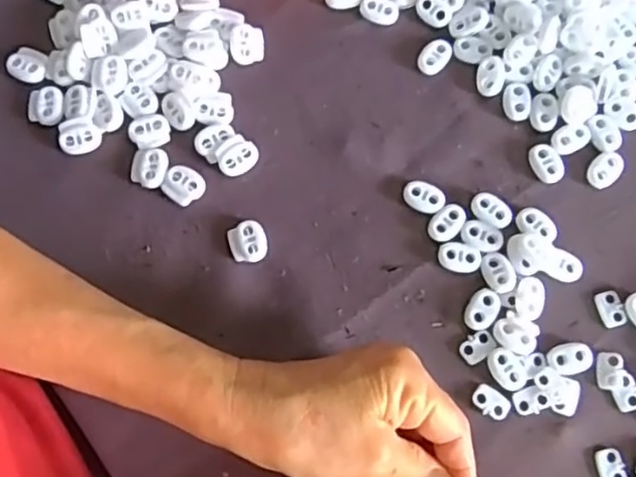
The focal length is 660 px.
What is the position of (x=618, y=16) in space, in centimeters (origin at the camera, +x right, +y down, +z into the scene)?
(17.4, -12.9, 38.0)

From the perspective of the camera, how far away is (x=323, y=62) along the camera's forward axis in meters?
0.380

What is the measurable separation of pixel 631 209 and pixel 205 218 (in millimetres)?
231

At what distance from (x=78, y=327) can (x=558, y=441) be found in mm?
235

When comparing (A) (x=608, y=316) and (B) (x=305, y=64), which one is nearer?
(A) (x=608, y=316)

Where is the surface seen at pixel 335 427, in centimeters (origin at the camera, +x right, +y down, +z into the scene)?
(0.7, 7.5, 26.2)

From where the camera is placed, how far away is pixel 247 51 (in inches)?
14.71

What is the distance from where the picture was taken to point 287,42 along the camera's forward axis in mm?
383

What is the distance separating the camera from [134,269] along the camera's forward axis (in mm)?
348

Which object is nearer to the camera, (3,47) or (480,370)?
(480,370)

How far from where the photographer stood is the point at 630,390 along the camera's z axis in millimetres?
332

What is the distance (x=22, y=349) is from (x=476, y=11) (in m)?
0.298

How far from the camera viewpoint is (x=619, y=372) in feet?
1.095

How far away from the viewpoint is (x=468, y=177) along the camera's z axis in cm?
36.2

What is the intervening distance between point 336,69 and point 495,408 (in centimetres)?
20.6

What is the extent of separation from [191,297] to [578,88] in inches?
9.57

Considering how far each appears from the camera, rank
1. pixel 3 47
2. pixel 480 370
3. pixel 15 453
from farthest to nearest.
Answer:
1. pixel 3 47
2. pixel 480 370
3. pixel 15 453

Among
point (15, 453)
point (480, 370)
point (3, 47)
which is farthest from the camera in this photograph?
point (3, 47)

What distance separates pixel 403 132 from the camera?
36.9cm

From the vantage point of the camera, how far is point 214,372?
0.267 m

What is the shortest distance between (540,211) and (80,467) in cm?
27.5

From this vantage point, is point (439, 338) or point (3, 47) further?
point (3, 47)

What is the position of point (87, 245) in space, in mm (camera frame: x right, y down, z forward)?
(-124, 3, 352)
